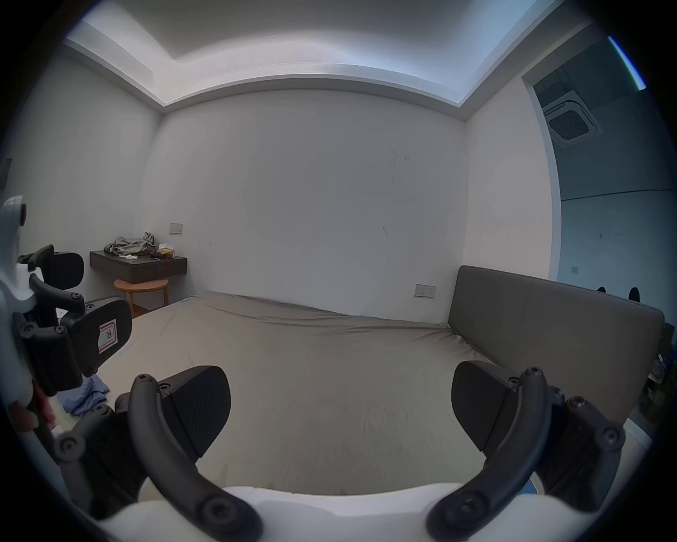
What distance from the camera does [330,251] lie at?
142.9 centimetres

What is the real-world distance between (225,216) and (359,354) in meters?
1.39

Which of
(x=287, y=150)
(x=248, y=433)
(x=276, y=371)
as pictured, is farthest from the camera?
(x=287, y=150)

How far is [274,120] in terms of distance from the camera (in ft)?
4.30

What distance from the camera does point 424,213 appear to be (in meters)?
1.39

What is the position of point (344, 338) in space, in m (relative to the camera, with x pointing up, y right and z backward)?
(-0.367, 0.036, -1.069)

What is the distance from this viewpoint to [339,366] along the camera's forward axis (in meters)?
0.79

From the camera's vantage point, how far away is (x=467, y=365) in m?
0.08

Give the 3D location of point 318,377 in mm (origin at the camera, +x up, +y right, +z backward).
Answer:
(-399, -72, -690)

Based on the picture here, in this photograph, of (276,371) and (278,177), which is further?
(278,177)

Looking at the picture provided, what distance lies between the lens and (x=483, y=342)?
96.5cm

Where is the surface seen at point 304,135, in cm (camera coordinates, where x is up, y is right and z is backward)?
(106.7, -26.6, -132.9)

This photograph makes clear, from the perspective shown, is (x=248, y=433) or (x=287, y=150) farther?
(x=287, y=150)

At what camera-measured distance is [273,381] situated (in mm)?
614

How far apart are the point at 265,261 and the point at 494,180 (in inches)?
69.85

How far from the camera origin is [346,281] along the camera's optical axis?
1.45 metres

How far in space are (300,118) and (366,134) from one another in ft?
1.83

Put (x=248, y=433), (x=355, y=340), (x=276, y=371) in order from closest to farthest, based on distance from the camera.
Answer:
(x=248, y=433) < (x=276, y=371) < (x=355, y=340)

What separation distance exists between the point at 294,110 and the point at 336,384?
1896 millimetres

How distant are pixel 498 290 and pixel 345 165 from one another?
52.16 inches

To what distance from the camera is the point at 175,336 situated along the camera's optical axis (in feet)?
2.29

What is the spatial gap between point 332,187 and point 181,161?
151.0cm

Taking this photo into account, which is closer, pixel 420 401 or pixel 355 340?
pixel 420 401
